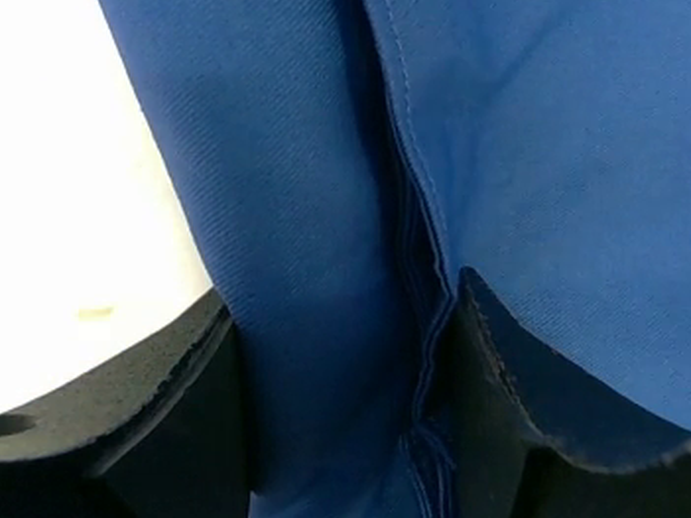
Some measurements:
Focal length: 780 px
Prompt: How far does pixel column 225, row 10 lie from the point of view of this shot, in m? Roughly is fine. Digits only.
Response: 0.11

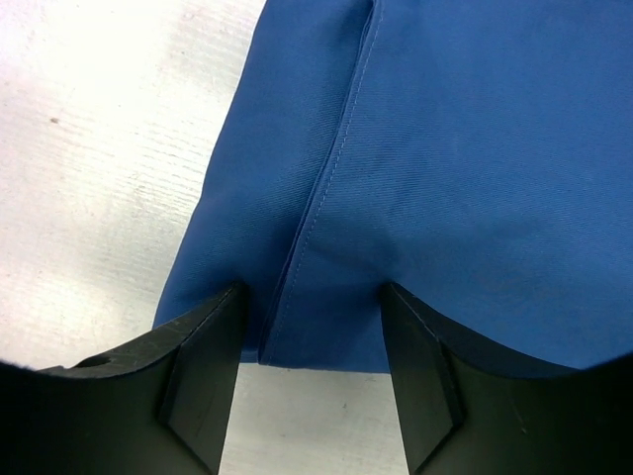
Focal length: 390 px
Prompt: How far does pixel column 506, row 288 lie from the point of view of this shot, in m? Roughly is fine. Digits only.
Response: 0.15

